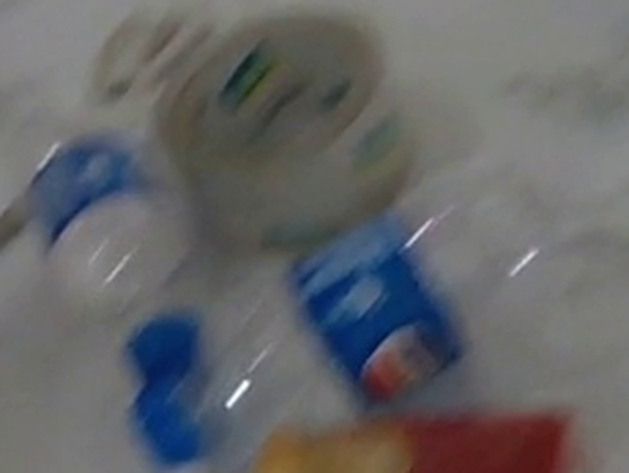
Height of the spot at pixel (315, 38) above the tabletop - 4 centimetres
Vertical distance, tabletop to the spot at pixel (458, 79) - 0 centimetres
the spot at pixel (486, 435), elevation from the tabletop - 6 centimetres
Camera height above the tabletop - 31 centimetres
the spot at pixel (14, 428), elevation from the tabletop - 0 centimetres
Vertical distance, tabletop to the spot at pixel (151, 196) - 5 centimetres
